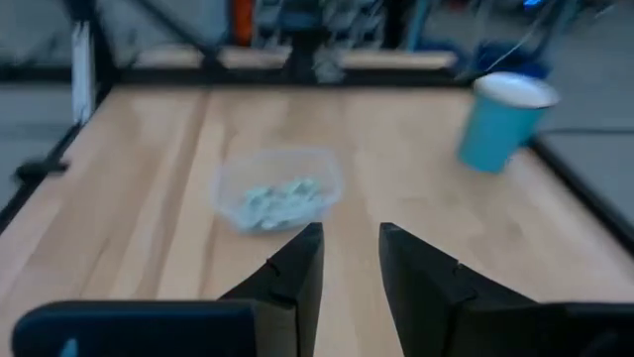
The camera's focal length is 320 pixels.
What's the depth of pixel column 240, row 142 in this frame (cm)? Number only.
48.6
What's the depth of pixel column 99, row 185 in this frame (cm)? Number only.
40.5
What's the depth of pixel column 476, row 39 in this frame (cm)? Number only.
266.3
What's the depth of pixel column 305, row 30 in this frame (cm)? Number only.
56.3
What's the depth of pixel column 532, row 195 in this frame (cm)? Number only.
44.0
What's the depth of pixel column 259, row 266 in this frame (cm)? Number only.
33.8
